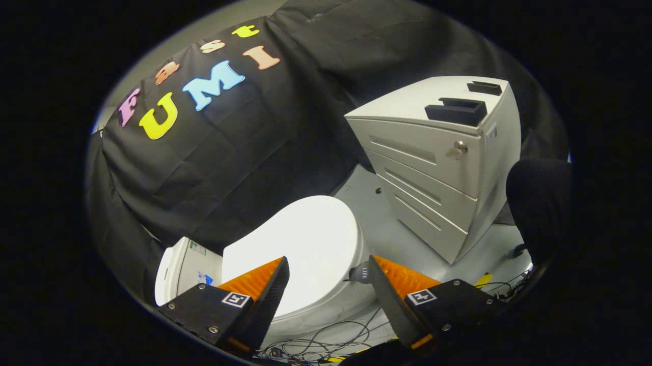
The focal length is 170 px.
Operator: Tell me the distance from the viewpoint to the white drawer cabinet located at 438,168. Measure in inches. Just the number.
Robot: 9.0
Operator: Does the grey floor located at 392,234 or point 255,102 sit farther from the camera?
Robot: point 255,102
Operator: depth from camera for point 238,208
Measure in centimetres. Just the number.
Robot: 95.6
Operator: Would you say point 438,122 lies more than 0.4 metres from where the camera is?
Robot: no
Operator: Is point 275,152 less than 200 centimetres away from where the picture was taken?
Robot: yes
